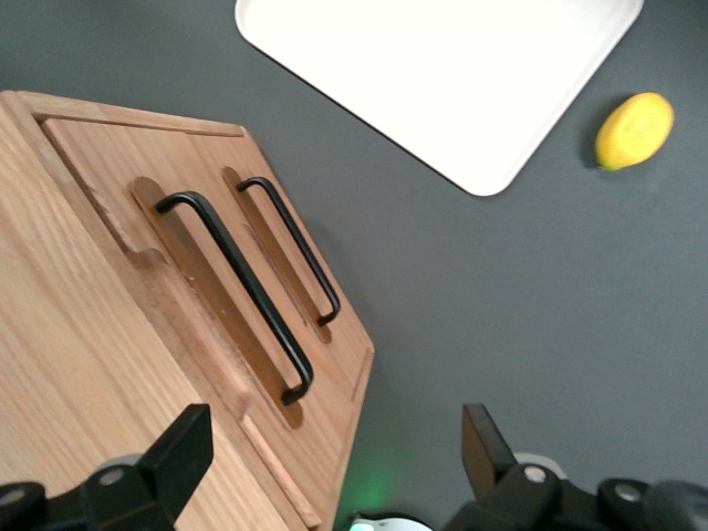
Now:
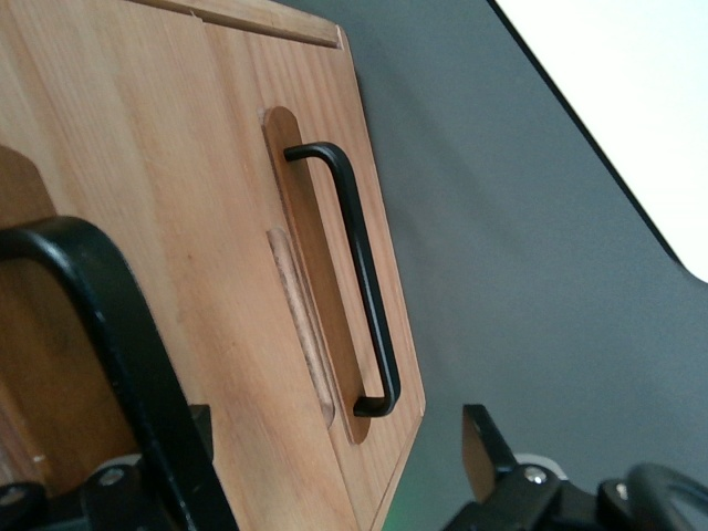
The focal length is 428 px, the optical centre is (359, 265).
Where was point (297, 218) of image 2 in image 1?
[253, 219]
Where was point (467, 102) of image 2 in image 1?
[327, 145]
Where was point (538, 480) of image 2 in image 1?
on the gripper
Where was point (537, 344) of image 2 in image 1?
[421, 271]
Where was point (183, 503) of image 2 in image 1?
on the gripper
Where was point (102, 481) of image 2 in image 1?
on the gripper
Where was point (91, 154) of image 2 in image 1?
[169, 185]
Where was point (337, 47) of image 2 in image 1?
[244, 136]
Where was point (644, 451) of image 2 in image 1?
[507, 313]
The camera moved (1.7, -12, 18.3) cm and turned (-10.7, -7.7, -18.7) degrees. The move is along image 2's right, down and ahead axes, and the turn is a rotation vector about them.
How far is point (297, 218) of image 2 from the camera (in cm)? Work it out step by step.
Match in image 1: (253, 219)
Lens distortion: small
Without the rotation = (253, 219) rotated by (10.7, 7.7, 18.7) degrees = (342, 115)
Parallax in y = 115 − 218 = -103 px
Pixels from centre = 115 − 265 = -150 px
Depth = (focal length × move down − pixels from centre × move ahead) ÷ parallax = (428 × (-12) − (-150) × 18.3) ÷ (-103) = (-5136 − (-2745)) ÷ (-103) = -2391 ÷ (-103) = 23.2 cm
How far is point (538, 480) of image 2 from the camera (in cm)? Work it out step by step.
Match in image 1: it moves with the camera, so can't triangulate
Estimated depth ≈ 9.2 cm
